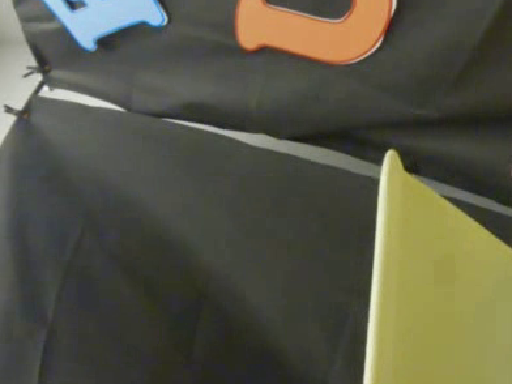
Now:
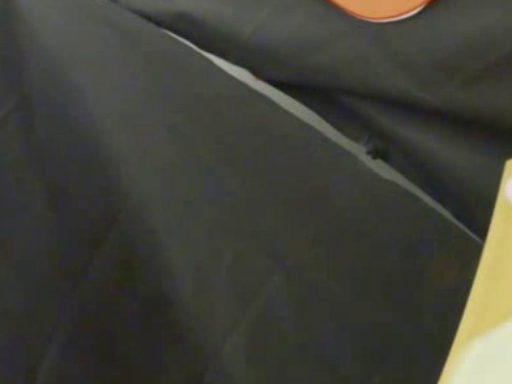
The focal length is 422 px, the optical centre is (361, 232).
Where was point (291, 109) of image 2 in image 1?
[320, 154]
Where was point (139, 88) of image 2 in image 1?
[181, 177]
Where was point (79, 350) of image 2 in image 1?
out of view
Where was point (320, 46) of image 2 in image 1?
[317, 97]
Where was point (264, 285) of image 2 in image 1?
[352, 313]
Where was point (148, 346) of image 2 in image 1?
out of view
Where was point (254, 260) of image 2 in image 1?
[335, 294]
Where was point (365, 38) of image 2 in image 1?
[351, 78]
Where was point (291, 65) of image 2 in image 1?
[301, 120]
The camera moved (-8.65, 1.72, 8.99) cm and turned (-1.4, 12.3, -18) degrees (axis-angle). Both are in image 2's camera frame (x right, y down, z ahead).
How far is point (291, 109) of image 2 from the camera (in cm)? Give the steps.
Same point in image 1: (320, 154)
Lens distortion: too large to triangulate
Estimated depth ≈ 96.6 cm
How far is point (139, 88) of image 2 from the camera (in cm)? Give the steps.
Same point in image 1: (181, 177)
Lens distortion: too large to triangulate
Estimated depth ≈ 79.3 cm
